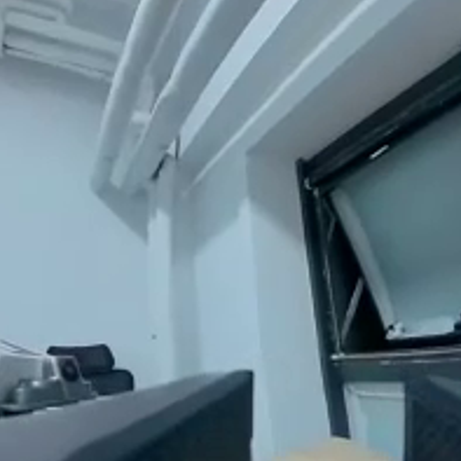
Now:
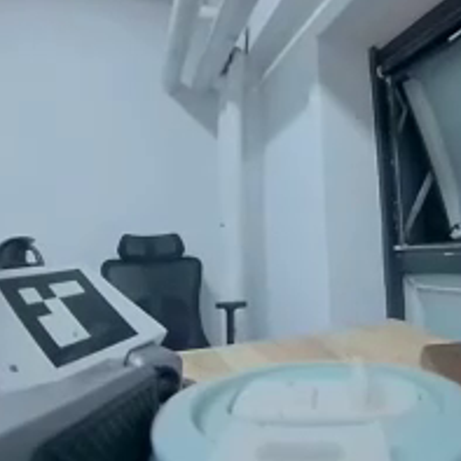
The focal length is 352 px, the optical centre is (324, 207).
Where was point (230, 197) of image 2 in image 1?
[161, 308]
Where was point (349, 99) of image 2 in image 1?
[279, 211]
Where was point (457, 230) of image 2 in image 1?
[392, 331]
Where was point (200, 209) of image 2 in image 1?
[130, 318]
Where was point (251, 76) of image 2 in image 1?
[181, 181]
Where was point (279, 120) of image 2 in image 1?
[209, 228]
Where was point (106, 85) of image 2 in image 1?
[34, 185]
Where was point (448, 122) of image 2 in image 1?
[374, 230]
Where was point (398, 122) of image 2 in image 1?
[327, 232]
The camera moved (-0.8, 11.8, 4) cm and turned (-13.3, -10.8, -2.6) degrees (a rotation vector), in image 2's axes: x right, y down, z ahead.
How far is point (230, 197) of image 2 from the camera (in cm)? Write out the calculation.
Same point in image 1: (161, 308)
Lens distortion: too large to triangulate
Depth ≈ 174.8 cm
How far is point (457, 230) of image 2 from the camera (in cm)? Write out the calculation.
Same point in image 1: (392, 331)
Lens distortion: too large to triangulate
Depth ≈ 143.7 cm
